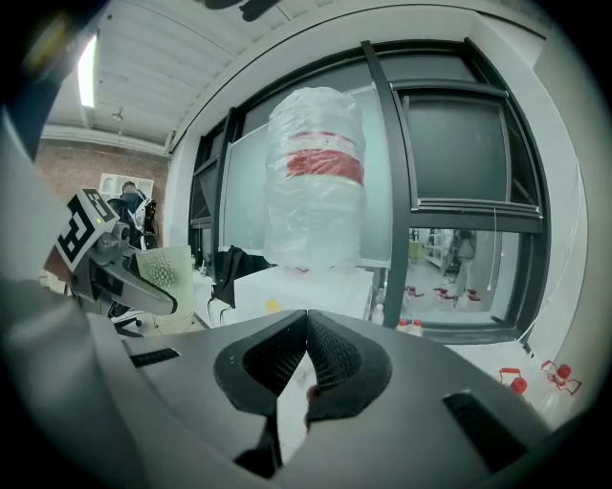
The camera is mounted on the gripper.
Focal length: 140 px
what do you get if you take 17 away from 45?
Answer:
28
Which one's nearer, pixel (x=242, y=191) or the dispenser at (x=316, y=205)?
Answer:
the dispenser at (x=316, y=205)
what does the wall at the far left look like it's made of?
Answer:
it looks like it's made of brick.
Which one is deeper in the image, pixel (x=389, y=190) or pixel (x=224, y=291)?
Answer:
pixel (x=224, y=291)
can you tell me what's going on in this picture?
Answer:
it's a fisheye view over a closed black-tipped gripper in a room, with a big water bottle wrapped in clear plastic standing on something white in front of dark-framed windows.
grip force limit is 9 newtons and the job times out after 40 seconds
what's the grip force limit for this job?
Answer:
the grip force limit is 9 newtons.
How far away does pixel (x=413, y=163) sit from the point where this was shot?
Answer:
roughly 57.7cm
